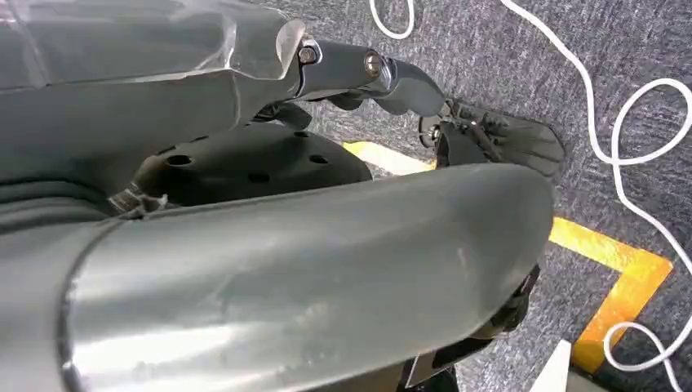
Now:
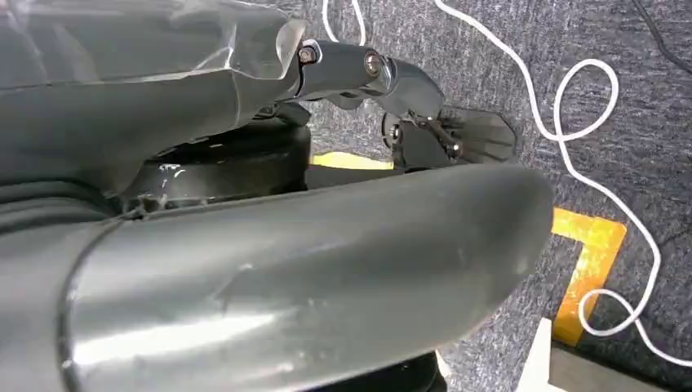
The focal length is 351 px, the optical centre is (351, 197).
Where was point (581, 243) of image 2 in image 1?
[618, 273]
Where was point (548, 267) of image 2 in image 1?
[577, 291]
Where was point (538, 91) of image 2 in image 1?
[599, 106]
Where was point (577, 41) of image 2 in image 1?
[655, 56]
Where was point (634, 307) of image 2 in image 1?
[666, 346]
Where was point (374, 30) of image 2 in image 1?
[423, 17]
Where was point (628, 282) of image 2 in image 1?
[664, 320]
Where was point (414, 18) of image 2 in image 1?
[470, 9]
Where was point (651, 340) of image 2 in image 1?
[678, 382]
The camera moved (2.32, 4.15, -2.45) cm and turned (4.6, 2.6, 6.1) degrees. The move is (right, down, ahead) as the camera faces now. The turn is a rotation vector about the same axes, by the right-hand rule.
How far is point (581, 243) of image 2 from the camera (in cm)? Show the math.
In image 1: (618, 273)
Lens distortion: small
Without the rotation = (618, 273) rotated by (-4.6, -2.6, -6.1) degrees = (606, 272)
Parallax in y = 272 - 243 = 29 px
Pixels from centre = 272 - 197 = 75 px
Depth = (focal length * move down - pixels from centre * move ahead) / parallax = (351 * 4.15 - 75 * (-2.45)) / 29 = (1456.65 - (-183.75)) / 29 = 1640.4 / 29 = 56.6 cm
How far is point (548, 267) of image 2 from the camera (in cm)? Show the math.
In image 1: (577, 291)
Lens distortion: small
Without the rotation = (577, 291) rotated by (-4.6, -2.6, -6.1) degrees = (570, 295)
Parallax in y = 295 - 267 = 28 px
Pixels from centre = 295 - 197 = 98 px
Depth = (focal length * move down - pixels from centre * move ahead) / parallax = (351 * 4.15 - 98 * (-2.45)) / 28 = (1456.65 - (-240.1)) / 28 = 1696.75 / 28 = 60.6 cm
